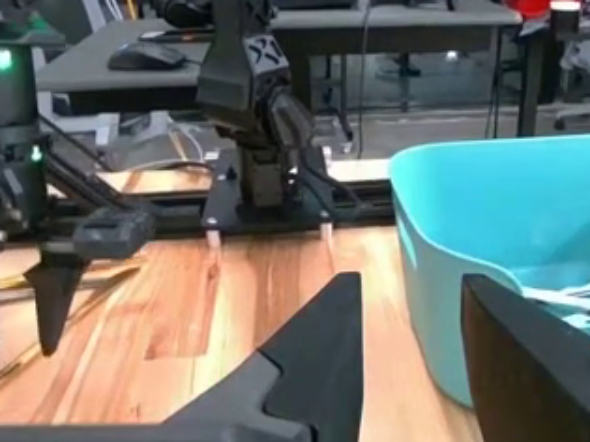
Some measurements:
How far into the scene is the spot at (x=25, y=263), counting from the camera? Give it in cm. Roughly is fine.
58 centimetres
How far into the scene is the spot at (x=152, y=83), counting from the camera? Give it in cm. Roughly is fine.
94 centimetres
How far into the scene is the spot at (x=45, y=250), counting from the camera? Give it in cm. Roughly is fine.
39 centimetres
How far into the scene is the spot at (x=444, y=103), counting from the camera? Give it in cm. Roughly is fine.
340 centimetres
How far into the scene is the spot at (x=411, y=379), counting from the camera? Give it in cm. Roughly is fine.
40 centimetres
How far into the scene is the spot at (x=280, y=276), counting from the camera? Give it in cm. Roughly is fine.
53 centimetres
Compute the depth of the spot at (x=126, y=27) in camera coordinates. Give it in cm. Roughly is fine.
135 centimetres
